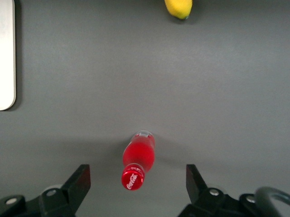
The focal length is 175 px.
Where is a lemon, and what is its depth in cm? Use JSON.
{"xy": [178, 7], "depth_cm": 33.4}
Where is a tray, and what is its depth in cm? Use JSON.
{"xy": [7, 55], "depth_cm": 38.8}
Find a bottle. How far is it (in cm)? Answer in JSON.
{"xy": [137, 159], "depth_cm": 23.5}
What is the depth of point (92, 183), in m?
0.401
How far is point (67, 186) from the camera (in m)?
0.108
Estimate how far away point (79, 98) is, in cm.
39.1
